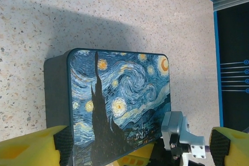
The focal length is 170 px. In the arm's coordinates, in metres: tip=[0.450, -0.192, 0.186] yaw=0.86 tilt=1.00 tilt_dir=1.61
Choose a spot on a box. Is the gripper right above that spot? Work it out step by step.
Box: pixel (120, 99)
Spot straight below the gripper: (34, 112)
Error right in the picture ≈ 0.071 m
Error up in the picture ≈ 0.017 m
Picture right, in the arm's axes = (cos(yaw), sin(yaw)) = (cos(0.86), sin(0.86)) = (0.652, 0.758)
Picture up, in the arm's axes = (-sin(yaw), cos(yaw)) = (-0.758, 0.652)
Move = error right · picture right + error up · picture up = 0.071 · (0.652, 0.758) + 0.017 · (-0.758, 0.652) = (0.033, 0.065) m
New position = tip + move = (0.450, -0.192) + (0.033, 0.065) = (0.483, -0.127) m
Length of the move = √(0.033² + 0.065²) = 0.073 m
Lined up (within 0.02 m)? 0.073 ≥ 0.02, so no
